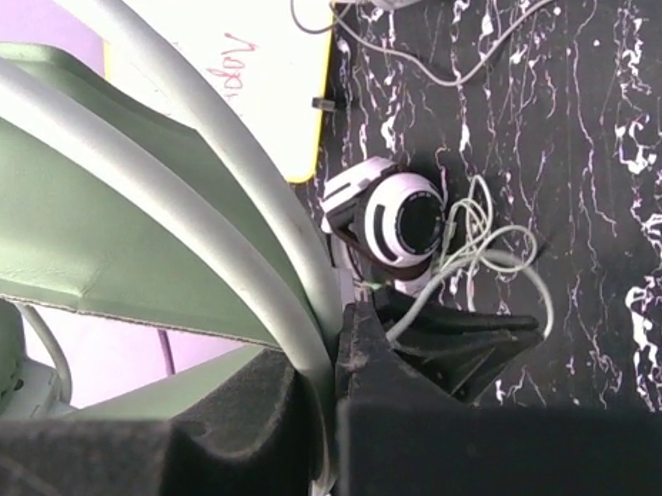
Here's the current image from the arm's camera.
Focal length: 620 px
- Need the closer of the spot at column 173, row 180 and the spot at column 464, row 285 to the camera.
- The spot at column 173, row 180 is nearer the lens.
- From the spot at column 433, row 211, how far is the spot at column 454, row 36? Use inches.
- Estimated: 7.0 in.
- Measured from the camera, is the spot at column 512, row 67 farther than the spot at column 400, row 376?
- Yes.
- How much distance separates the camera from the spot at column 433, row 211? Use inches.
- I'd estimate 25.0 in.
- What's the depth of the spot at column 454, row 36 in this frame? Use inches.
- Its depth is about 24.1 in.
